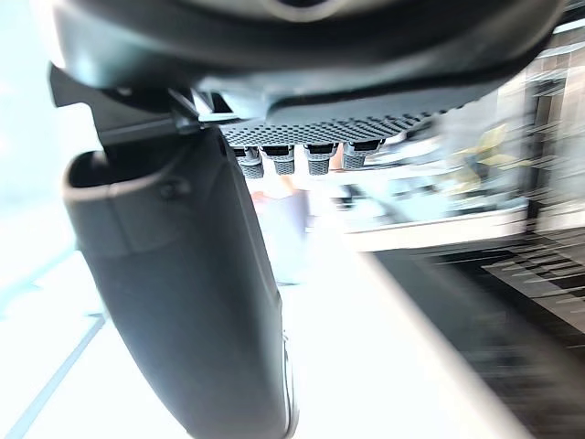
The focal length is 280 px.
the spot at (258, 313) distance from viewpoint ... 2.6 inches
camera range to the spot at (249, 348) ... 2.5 inches
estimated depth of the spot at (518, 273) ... 16.2 inches
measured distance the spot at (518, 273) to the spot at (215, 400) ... 19.5 inches
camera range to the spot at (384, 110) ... 2.3 inches
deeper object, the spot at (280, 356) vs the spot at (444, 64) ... The spot at (280, 356)
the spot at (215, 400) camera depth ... 2.5 inches
